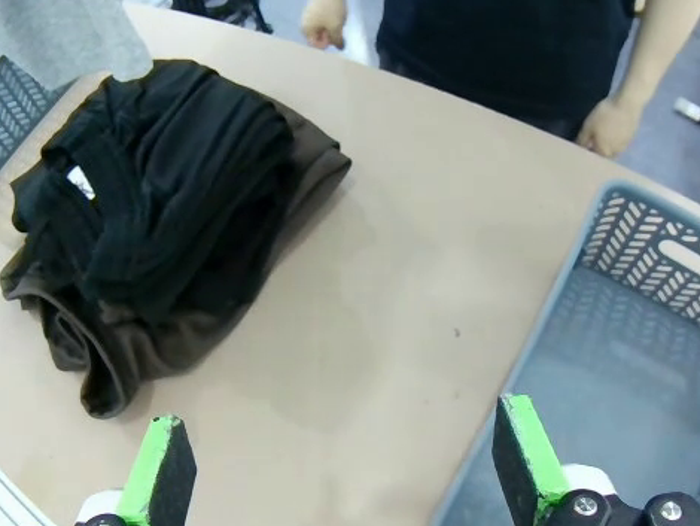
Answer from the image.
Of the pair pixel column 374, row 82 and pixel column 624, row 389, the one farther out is pixel column 374, row 82.
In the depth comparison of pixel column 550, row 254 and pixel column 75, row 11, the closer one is pixel column 75, row 11.
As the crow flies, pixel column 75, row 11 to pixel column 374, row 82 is 15.6 inches.
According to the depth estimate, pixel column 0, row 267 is 21.2 inches from the camera.
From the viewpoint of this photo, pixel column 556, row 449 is 16.1 inches away.
